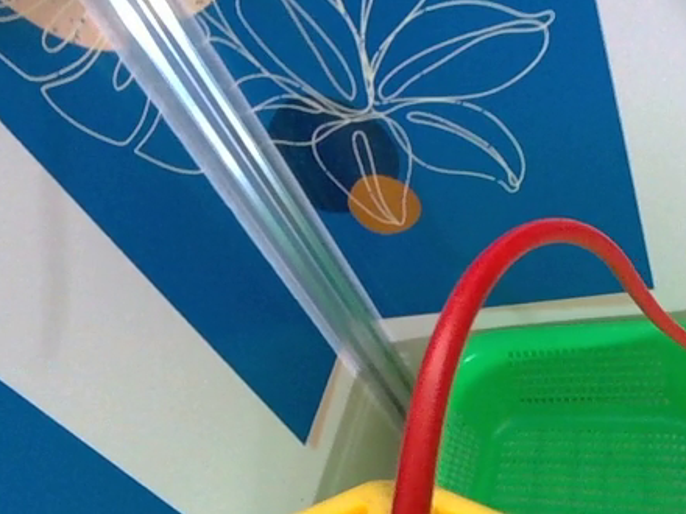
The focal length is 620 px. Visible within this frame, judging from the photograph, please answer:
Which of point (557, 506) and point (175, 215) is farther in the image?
point (557, 506)

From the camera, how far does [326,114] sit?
458 mm

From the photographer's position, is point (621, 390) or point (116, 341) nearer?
point (116, 341)

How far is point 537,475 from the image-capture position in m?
0.538

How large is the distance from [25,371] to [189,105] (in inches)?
8.33

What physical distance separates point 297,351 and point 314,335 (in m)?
0.032

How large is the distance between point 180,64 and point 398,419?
42.6 cm

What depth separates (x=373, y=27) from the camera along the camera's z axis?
0.400 m

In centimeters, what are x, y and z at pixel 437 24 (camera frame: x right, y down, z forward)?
(5.9, -14.6, 38.6)

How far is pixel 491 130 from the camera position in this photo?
0.426 metres

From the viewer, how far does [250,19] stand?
422 mm

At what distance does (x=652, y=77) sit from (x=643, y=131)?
38 millimetres

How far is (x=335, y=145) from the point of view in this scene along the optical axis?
0.475 meters

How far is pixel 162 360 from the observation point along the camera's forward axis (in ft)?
1.359

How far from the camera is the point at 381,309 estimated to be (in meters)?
0.597

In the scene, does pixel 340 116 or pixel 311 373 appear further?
pixel 311 373

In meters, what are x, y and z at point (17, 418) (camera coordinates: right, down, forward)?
(-0.170, 0.085, 0.327)
